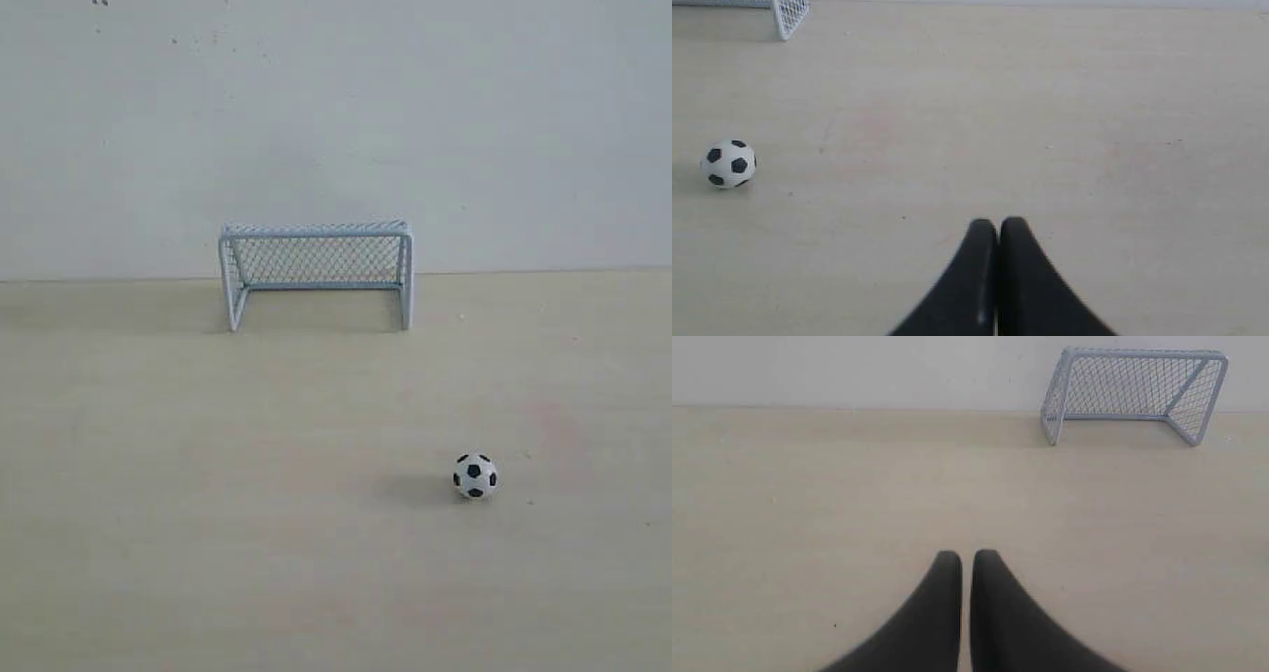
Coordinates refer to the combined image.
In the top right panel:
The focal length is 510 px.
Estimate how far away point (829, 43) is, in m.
0.570
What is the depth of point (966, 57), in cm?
55.7
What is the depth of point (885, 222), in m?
0.357
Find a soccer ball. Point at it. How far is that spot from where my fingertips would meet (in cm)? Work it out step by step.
Where the fingertips would meet: pixel (999, 254), depth ≈ 12.0 cm
Soccer ball: pixel (730, 163), depth ≈ 36.0 cm
Forward = object depth - fingertip depth = 36.0 - 12.0 = 24.0 cm
Right of the fingertips ≈ -18.9 cm
Down from the fingertips ≈ 0.0 cm
Distance = √(forward² + right² + down²) = √(24.0² + (-18.9)² + 0.0²) = 30.5 cm
